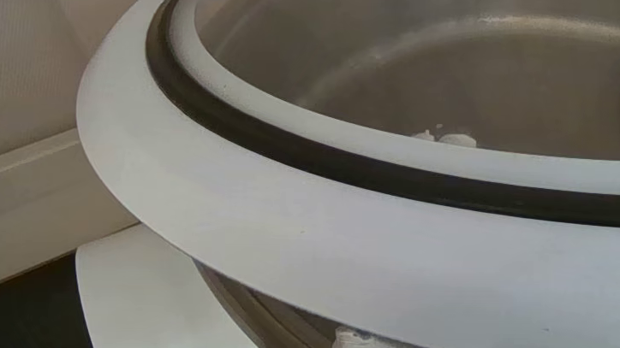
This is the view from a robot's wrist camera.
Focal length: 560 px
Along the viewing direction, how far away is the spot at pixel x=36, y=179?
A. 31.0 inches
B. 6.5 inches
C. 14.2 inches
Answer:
C
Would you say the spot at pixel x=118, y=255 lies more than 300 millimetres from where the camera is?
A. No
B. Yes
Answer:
A
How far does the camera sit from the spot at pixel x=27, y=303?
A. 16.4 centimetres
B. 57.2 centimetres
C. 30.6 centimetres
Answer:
C
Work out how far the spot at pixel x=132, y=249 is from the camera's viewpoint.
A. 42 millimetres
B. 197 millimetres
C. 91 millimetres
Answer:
B
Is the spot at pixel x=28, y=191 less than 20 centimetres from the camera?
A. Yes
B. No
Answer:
B
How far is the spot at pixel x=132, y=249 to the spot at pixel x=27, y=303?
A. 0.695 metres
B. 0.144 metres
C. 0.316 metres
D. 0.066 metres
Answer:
B
